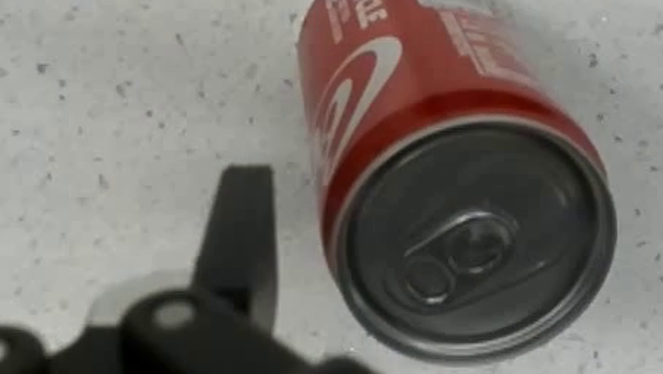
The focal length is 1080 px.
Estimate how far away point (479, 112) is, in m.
0.19
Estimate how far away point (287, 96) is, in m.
0.30
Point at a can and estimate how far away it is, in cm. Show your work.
Position in the image: (459, 174)
Opposite edges: (317, 182), (576, 125)
Size in the image = sqrt((576 - 317)^2 + (182 - 125)^2) = 265 px
Real size: about 4.9 cm
Depth = focal length * real size / size in the image = 1080 * 4.9 / 265 = 20.0 cm
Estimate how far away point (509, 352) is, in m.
0.21
